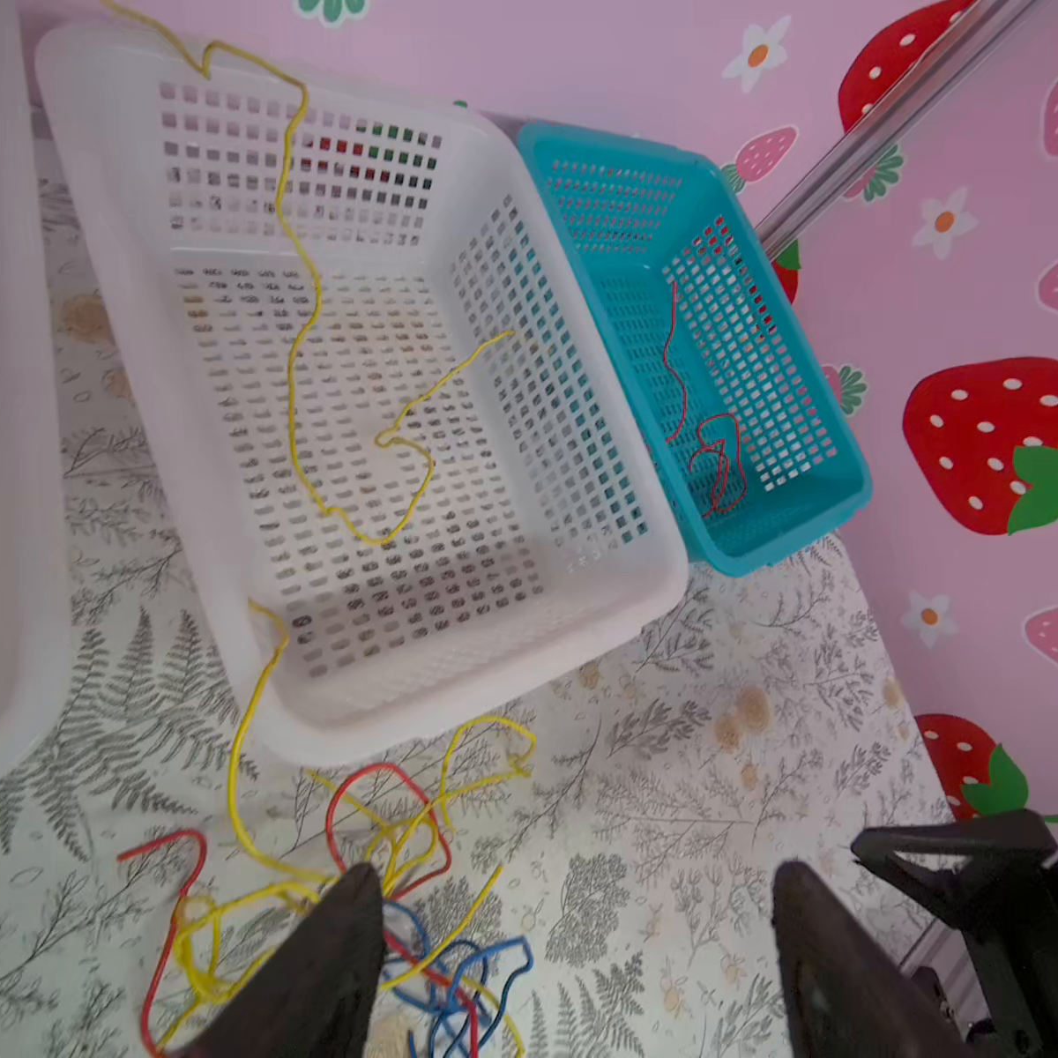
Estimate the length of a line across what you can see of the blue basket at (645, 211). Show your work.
Real size: about 35.7 cm
Edge pixels: (622, 138), (795, 551)
Size in the image = sqrt((795 - 622)^2 + (551 - 138)^2) = 448 px
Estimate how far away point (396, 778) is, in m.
0.349
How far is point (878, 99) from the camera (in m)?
0.624
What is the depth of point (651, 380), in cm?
58.3
